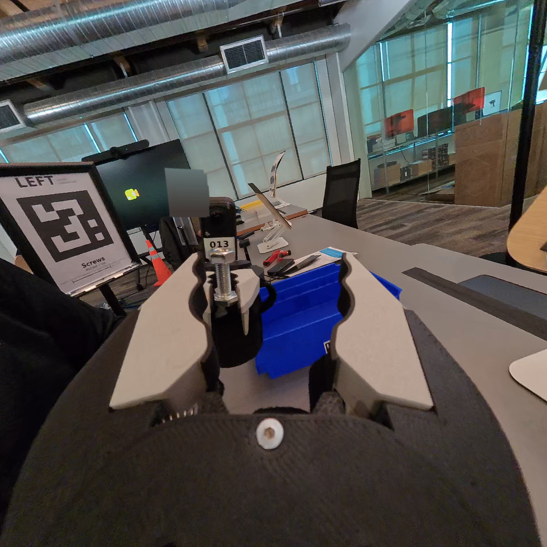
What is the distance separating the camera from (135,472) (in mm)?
44

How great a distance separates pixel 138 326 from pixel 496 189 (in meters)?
3.696

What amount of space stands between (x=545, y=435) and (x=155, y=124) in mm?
5380

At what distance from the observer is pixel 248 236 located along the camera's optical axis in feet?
5.928

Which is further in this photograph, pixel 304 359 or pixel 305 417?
pixel 304 359

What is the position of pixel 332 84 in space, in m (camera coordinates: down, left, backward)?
(-3.766, -1.183, -4.614)

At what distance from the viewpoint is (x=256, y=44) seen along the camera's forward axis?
3557 millimetres

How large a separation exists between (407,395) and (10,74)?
4254 mm

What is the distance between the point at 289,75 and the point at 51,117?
4.138m

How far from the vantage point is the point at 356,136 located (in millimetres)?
4835

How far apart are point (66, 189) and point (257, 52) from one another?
14.526 ft

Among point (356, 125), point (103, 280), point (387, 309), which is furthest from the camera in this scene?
point (356, 125)

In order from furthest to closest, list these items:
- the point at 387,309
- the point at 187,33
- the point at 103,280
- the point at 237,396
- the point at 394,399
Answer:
the point at 187,33, the point at 103,280, the point at 237,396, the point at 387,309, the point at 394,399

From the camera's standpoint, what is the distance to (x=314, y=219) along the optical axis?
1.688 meters

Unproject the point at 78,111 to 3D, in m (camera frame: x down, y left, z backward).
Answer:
(-2.519, 3.036, -3.596)

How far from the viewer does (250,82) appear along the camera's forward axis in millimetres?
4477

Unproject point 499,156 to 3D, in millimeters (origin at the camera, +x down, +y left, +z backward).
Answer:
(-1240, -2395, -2447)

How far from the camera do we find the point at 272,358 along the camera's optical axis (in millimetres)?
412

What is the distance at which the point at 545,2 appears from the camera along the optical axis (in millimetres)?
1061

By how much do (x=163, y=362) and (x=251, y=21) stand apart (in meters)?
4.678

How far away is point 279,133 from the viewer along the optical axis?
4.902m

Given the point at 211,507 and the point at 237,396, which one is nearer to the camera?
the point at 211,507

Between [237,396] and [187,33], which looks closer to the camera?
[237,396]
